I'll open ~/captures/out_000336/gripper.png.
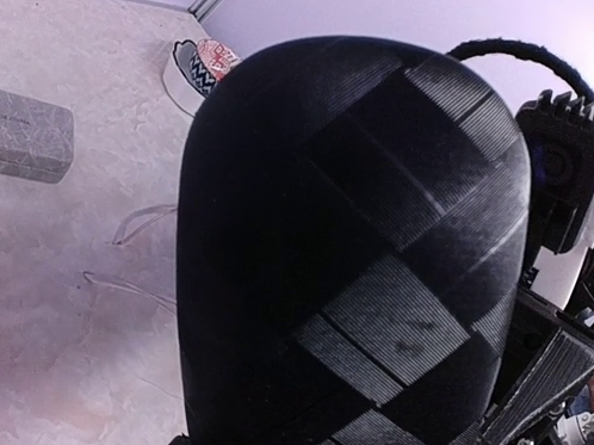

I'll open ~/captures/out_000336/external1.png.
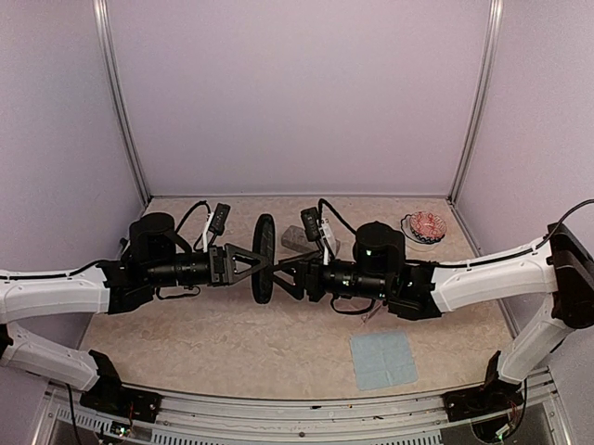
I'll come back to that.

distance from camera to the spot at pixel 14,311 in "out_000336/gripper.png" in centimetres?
25.0
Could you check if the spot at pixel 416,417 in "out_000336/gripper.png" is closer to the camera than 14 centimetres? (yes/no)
yes
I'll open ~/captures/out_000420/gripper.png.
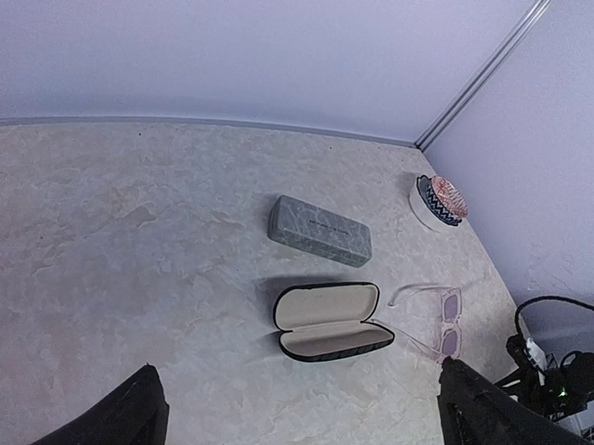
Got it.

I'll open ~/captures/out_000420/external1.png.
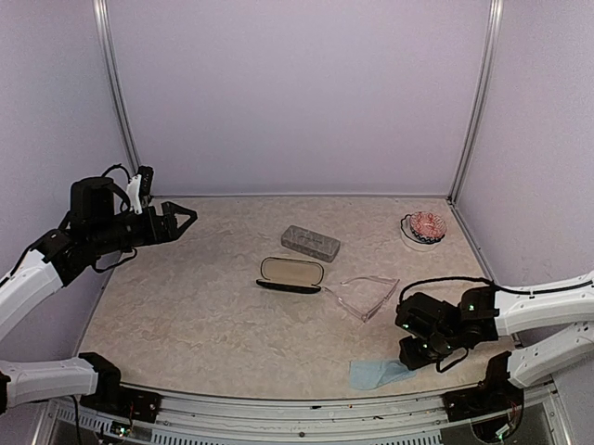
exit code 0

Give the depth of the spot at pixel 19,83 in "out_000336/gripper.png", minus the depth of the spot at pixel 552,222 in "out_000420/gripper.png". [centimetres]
-30.1
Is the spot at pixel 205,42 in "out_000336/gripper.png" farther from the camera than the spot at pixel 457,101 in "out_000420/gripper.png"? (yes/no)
no
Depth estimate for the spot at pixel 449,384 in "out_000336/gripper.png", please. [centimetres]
6.3
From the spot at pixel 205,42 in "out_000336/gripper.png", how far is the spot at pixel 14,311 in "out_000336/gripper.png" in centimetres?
44.9
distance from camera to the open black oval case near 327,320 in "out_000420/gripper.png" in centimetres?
41.8
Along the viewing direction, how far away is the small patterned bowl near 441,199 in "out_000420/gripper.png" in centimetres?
65.4
